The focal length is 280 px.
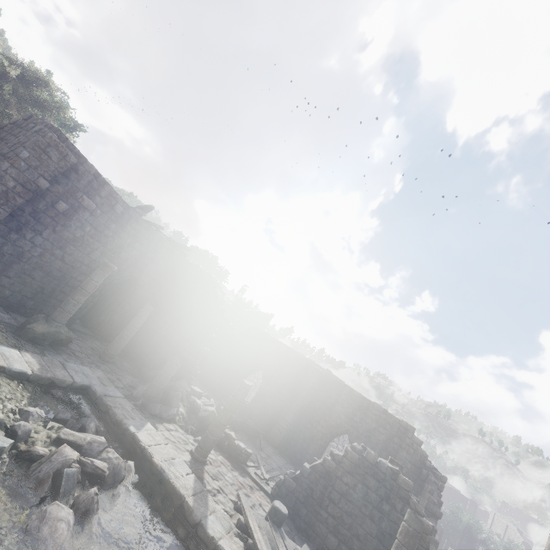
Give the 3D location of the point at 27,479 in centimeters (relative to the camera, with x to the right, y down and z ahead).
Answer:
(-484, 400, 536)

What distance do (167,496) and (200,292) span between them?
1154 centimetres

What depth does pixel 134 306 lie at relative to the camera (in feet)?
56.5

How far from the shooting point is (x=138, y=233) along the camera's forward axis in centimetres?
1547

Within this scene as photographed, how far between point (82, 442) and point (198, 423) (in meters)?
7.31

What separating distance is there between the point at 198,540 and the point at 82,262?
12531mm

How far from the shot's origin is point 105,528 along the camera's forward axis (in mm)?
5715

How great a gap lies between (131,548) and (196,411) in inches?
314

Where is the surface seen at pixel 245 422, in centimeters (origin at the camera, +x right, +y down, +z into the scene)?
(-195, 969, 1808)

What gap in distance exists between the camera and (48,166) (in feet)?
35.0

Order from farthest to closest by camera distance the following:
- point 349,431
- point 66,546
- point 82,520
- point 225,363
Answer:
point 225,363 → point 349,431 → point 82,520 → point 66,546

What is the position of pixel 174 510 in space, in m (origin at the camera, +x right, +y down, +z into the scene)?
(-2.68, 6.25, 7.29)

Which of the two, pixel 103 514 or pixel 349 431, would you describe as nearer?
pixel 103 514

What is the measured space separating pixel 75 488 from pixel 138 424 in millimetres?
3434

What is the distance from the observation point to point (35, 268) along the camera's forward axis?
1213cm

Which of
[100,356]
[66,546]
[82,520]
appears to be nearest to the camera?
[66,546]

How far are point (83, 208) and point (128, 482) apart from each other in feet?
36.9

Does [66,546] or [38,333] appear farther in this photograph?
[38,333]

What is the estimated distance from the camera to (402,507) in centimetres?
1058

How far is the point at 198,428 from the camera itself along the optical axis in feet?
41.9

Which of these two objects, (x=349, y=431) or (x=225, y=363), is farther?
(x=225, y=363)

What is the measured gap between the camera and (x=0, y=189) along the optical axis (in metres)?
9.91

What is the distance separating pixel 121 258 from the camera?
600 inches
